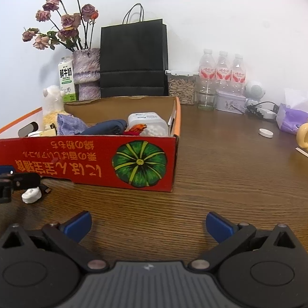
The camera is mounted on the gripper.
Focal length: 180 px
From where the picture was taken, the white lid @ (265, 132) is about 15 in away.
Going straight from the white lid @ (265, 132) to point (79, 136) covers 16 in.
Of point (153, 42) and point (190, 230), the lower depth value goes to point (190, 230).
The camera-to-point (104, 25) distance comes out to 24 in.
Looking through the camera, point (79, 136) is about 7 in away.
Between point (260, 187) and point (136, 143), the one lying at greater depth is point (260, 187).
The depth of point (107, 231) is 6 in.
